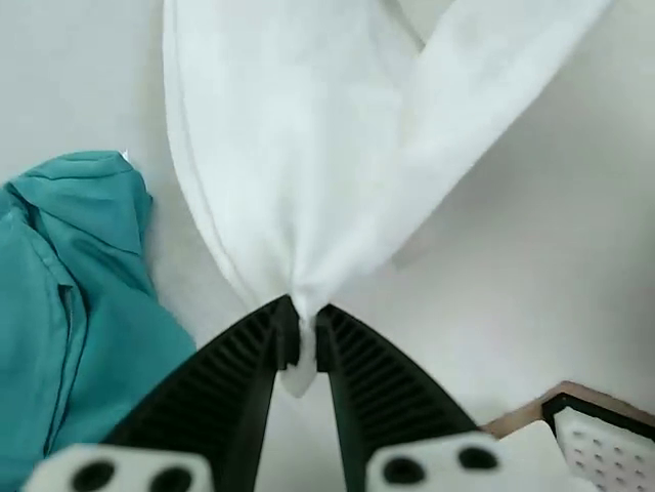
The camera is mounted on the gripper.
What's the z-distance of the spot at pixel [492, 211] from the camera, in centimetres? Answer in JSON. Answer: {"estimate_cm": 24.1}
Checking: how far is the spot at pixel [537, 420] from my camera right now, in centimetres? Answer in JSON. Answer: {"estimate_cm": 25.4}
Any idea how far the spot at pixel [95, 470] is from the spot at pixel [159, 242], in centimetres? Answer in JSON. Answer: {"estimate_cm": 21.9}
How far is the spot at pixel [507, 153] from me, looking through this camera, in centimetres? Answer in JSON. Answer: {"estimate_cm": 23.5}
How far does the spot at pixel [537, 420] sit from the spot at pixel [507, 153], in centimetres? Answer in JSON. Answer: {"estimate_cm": 14.6}
